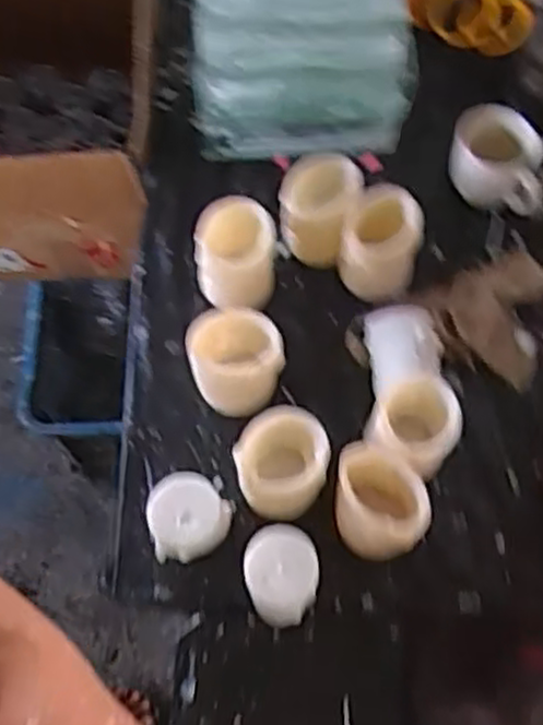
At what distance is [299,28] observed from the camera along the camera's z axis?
0.739 meters

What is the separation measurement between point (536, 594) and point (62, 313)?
906 mm

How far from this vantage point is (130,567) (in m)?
0.677

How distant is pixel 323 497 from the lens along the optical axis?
666 millimetres

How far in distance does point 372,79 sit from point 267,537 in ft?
1.402

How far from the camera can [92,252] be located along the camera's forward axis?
3.231 ft

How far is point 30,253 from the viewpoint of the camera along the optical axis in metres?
0.979

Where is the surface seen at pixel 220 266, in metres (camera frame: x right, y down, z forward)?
(-0.045, -0.084, 0.700)

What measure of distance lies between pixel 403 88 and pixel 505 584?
0.453 meters

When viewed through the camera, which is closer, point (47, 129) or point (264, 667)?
point (264, 667)

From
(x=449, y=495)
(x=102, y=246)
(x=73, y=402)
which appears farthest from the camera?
(x=73, y=402)

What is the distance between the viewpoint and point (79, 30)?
1015 millimetres

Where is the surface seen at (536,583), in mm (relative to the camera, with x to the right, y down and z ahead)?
(220, 183, 658)

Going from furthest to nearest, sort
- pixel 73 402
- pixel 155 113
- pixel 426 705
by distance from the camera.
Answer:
pixel 73 402 → pixel 155 113 → pixel 426 705

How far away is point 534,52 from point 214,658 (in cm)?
67.1

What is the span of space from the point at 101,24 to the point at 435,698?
851 millimetres

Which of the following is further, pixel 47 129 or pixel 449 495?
pixel 47 129

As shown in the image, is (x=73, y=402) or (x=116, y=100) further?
(x=73, y=402)

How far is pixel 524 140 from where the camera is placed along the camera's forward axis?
0.760m

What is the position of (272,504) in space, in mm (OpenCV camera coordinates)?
(1, 114, 645)

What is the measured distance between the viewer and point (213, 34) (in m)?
0.753

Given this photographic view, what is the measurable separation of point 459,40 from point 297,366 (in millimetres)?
422

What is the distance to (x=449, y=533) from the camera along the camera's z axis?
685 millimetres
